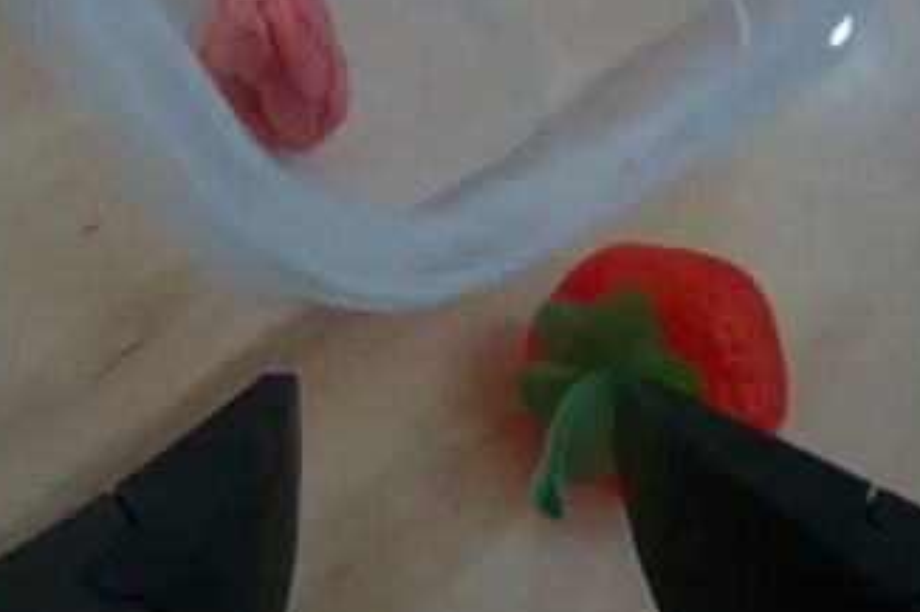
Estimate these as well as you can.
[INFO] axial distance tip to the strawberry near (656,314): 1.9 cm
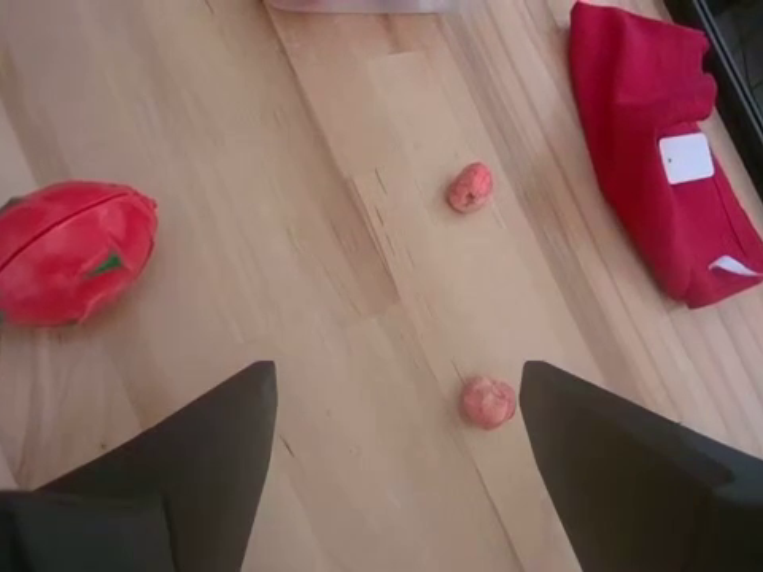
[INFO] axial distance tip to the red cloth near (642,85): 28.4 cm
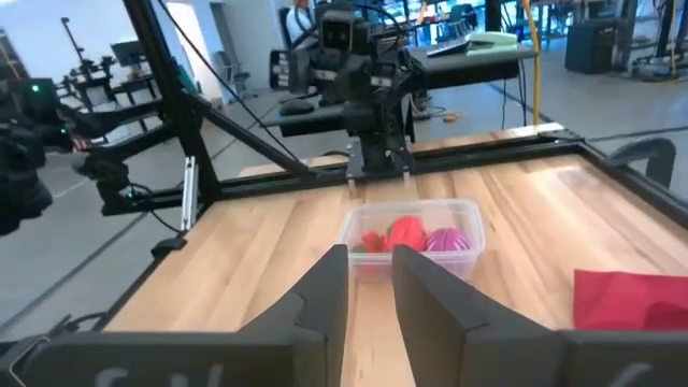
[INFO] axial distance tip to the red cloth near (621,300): 14.8 cm
